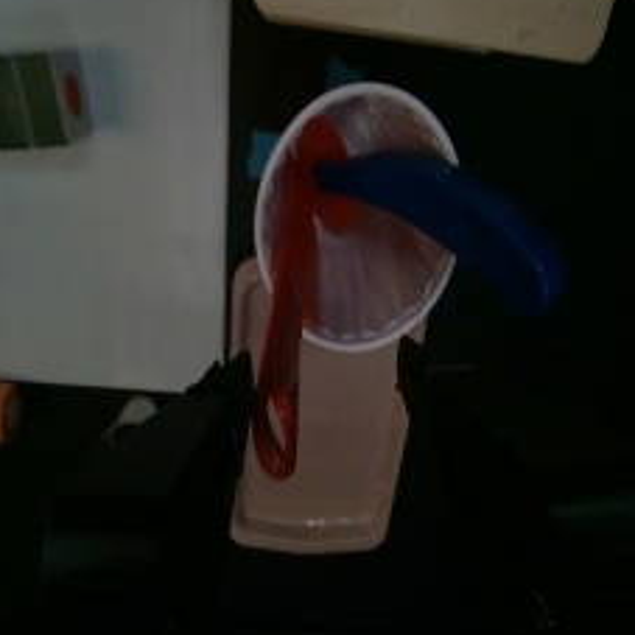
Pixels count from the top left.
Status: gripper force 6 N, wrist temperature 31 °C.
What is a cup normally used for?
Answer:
Holding drinks.
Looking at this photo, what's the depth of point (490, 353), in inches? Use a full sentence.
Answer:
The camera sees point (490, 353) at a depth of 14.4 in.
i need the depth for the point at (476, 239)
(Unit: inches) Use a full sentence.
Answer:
The depth at the point at (476, 239) is 7.4 in.
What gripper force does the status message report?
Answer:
The reported gripper force is 6 N.
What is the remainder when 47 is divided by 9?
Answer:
The remainder is 2.
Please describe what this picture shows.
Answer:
The picture is a dim view past dark gripper fingers of a pale cup containing a red utensil and a blue-handled item, with a pinkish tray beneath it and a white surface to the left.
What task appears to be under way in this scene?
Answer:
The gripper appears to be handling utensils in or near a cup.
